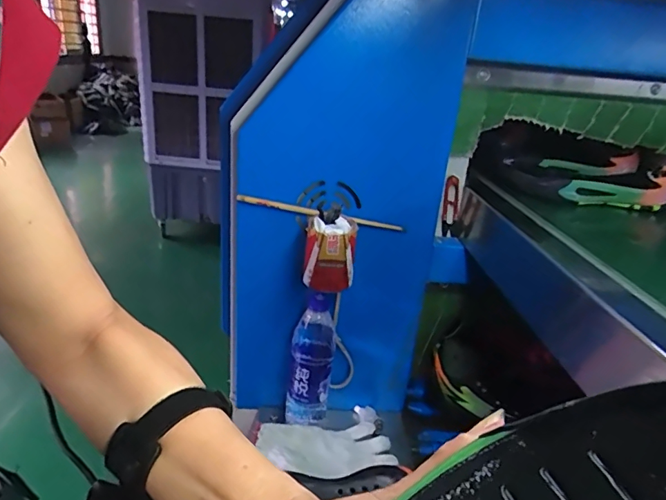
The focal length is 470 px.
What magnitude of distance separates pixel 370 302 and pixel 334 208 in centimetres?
19.3

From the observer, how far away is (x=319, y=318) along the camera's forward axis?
0.671m

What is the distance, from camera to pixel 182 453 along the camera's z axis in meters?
0.272

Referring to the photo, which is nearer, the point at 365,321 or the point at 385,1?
the point at 385,1

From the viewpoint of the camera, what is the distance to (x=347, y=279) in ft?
2.034

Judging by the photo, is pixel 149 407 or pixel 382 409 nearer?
pixel 149 407

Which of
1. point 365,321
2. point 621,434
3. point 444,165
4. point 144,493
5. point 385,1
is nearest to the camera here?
point 621,434

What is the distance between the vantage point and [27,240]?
0.850 ft

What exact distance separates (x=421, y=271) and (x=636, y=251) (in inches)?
12.30

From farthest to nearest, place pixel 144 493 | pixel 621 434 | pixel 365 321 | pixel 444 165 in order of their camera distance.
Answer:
pixel 365 321, pixel 444 165, pixel 144 493, pixel 621 434

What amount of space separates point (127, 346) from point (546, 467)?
263 millimetres

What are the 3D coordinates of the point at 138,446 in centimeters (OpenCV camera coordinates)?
(-11.8, 11.9, 28.5)

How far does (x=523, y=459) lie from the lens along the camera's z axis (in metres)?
0.198

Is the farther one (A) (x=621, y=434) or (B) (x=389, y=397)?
(B) (x=389, y=397)

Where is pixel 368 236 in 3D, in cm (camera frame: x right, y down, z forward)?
(5.5, -2.0, 73.1)

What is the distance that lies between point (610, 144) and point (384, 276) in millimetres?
389

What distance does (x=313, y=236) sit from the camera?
60.0cm

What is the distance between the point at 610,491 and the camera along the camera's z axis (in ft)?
0.583

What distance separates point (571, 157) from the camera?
763mm

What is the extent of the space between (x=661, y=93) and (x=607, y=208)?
6.68 inches

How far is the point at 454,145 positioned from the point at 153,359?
48.7cm

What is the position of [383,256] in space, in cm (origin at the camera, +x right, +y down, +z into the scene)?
(7.9, 1.0, 73.2)

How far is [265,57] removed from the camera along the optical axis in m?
0.698
